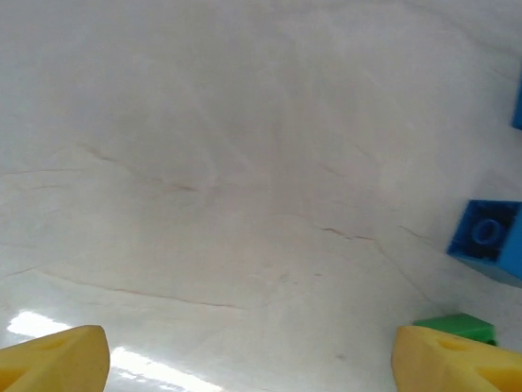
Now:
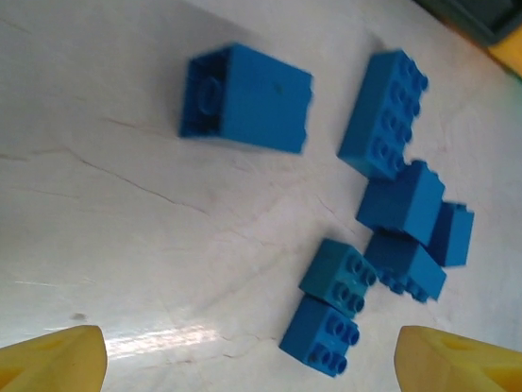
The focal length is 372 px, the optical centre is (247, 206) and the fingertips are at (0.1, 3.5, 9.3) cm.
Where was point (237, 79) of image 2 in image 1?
[521, 228]
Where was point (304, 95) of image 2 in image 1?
out of view
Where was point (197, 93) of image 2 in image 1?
[473, 226]
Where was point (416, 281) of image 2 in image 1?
out of view
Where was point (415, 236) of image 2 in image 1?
out of view
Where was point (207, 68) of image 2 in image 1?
[488, 211]
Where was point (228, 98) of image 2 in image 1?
[510, 239]
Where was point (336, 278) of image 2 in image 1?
out of view
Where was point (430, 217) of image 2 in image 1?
out of view
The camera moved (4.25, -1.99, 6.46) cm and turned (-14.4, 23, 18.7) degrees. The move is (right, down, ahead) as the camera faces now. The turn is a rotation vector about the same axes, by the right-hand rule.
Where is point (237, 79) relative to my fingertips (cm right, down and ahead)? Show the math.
In image 1: (521, 228)
Lens distortion: small
Without the rotation = (521, 228) rotated by (14.4, -23, -18.7) degrees = (323, 83)
Disparity in x = 323 - 237 = 86 px
Pixels from centre = 323 - 247 = 76 px
Depth = (focal length × move right - pixels from centre × move ahead) / disparity = (372 × 4.25 - 76 × 6.46) / 86 = (1581 - 490.96) / 86 = 1090.04 / 86 = 12.7 cm
Right of the camera = (x - centre x) × depth / focal length = (237 - 247) × 12.7 / 372 = -0.3 cm
Down from the camera = (y - centre y) × depth / focal length = (79 - 206) × 12.7 / 372 = -4.3 cm
Offset = (right, down, depth) - fingertips = (-0.3, -4.3, 12.7) - (0.1, 3.5, 9.3) = (-0.4, -7.8, 3.4) cm
Between the fingers? no
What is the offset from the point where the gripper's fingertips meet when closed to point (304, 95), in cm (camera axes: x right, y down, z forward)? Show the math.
In image 1: out of view, so can't triangulate
Depth by eye ≈ 14.2 cm
Right of the camera = (x - centre x) × depth / focal length = (304 - 247) × 14.2 / 372 = 2.2 cm
Down from the camera = (y - centre y) × depth / focal length = (95 - 206) × 14.2 / 372 = -4.2 cm
Offset = (right, down, depth) - fingertips = (2.2, -4.2, 14.2) - (0.1, 3.5, 9.3) = (2.1, -7.7, 4.9) cm
Between the fingers? no
